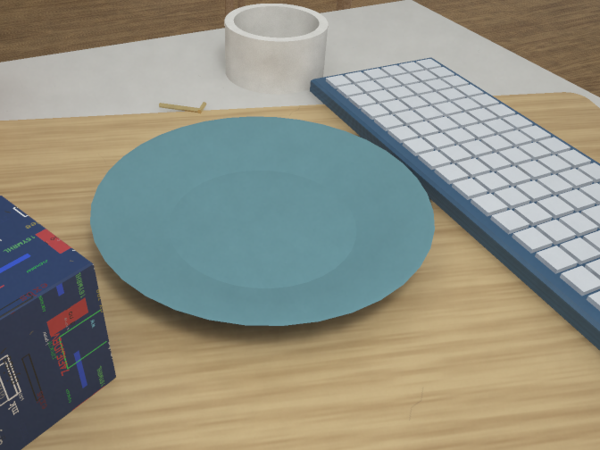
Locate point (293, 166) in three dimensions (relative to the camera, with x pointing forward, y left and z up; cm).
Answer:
(43.5, 0.5, 4.2)

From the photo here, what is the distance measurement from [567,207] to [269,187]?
7.59 inches

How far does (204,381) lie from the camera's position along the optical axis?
294 millimetres

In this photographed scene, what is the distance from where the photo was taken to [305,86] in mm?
542

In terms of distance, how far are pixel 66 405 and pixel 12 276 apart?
71mm

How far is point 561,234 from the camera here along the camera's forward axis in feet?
1.23

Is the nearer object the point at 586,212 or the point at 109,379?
the point at 109,379

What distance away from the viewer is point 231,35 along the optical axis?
522 millimetres

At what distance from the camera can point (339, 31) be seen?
65.8 centimetres

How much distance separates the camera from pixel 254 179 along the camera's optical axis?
423mm

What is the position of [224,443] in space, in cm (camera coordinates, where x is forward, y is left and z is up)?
(26.9, 3.4, -9.7)

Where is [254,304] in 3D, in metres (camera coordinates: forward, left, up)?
(0.320, 0.024, -0.041)

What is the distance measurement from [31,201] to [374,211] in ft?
0.74

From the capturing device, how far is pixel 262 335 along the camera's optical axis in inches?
12.57

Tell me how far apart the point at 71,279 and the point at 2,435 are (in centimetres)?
7.2

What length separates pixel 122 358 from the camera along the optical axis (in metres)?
0.30

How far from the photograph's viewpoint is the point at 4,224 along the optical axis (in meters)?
0.26

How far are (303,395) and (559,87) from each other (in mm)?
429

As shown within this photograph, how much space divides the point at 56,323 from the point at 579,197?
1.082 feet
